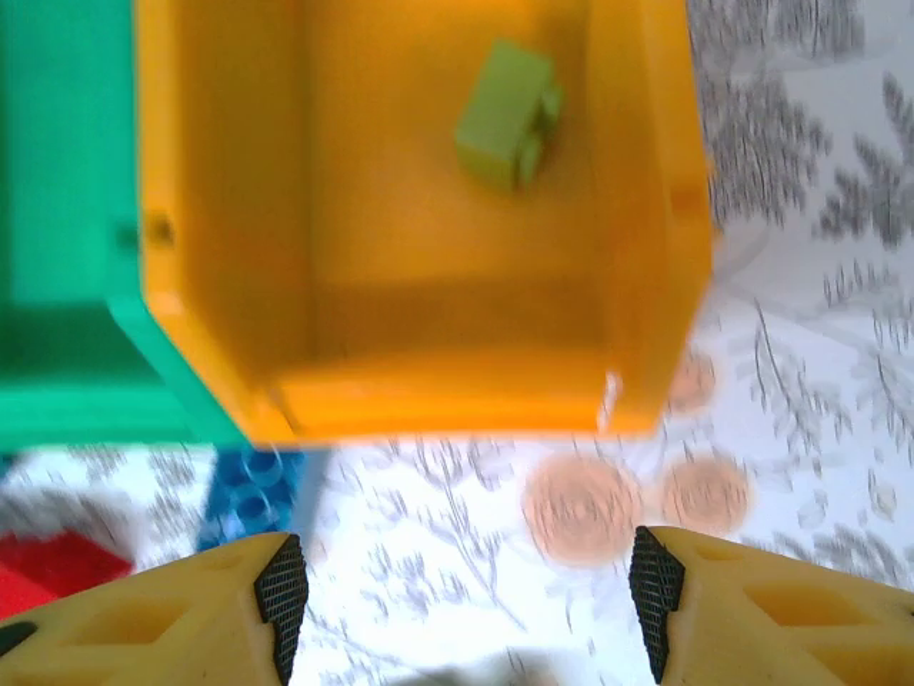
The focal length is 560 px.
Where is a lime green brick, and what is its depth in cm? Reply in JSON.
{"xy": [509, 120], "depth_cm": 15.9}
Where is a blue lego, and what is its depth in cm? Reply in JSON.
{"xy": [259, 486], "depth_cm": 18.3}
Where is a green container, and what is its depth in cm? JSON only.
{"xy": [90, 370], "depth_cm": 17.0}
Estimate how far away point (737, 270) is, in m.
0.184
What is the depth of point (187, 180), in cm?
12.5
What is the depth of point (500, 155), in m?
0.160
